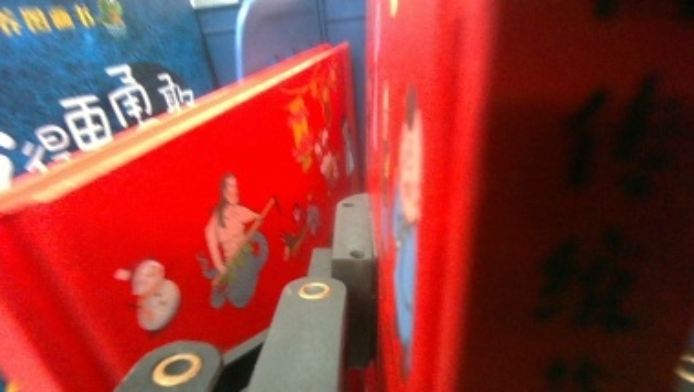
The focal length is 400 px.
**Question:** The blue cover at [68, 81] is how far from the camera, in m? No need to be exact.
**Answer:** 0.15m

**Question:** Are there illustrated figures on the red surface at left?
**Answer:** Yes, there are several.

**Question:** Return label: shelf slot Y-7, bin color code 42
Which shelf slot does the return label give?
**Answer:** The label gives shelf slot Y-7.

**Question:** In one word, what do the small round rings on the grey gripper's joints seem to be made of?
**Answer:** Metal

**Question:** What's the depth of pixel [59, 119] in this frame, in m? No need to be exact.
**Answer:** 0.14m

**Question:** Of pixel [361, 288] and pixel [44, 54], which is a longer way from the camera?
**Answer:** Pixel [44, 54]

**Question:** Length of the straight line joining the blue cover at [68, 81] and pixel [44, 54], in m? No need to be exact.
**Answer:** 0.01m

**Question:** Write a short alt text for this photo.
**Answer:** A grey gripper reaches between red illustrated books or boxes, with a blue cover bearing white Chinese characters behind them.

